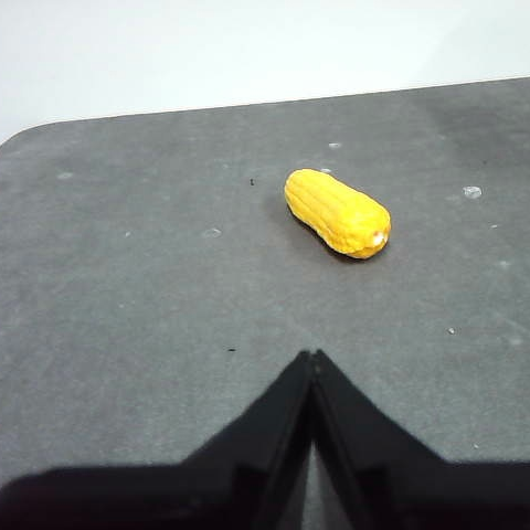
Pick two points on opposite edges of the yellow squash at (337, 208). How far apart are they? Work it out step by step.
Real size ≈ 4.6 cm
Endpoints: (322, 238), (349, 187)
Size in pixels = √((349 - 322)² + (238 - 187)²) = 58 px
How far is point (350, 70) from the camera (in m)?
0.718
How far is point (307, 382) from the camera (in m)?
0.109
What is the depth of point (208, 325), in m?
0.324
